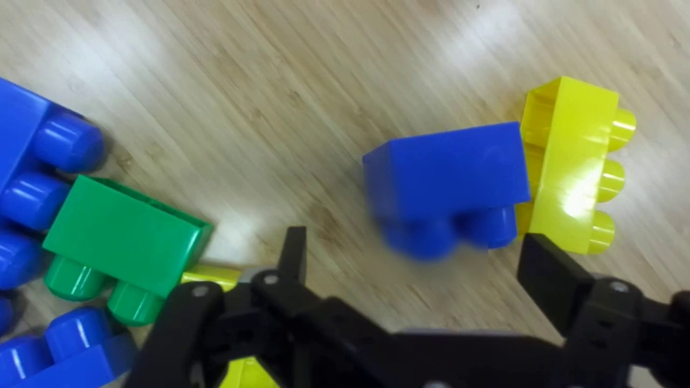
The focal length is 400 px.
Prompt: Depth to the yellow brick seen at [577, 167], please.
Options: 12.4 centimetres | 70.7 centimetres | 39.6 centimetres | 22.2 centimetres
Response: 22.2 centimetres

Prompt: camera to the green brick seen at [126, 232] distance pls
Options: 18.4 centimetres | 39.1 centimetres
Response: 18.4 centimetres

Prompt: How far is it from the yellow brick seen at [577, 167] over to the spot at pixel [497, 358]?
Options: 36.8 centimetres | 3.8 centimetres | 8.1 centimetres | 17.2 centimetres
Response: 17.2 centimetres

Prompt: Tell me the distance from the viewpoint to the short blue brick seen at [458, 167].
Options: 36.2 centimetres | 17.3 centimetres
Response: 17.3 centimetres

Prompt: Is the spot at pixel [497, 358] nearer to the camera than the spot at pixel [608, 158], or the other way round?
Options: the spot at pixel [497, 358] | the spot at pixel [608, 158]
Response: the spot at pixel [497, 358]

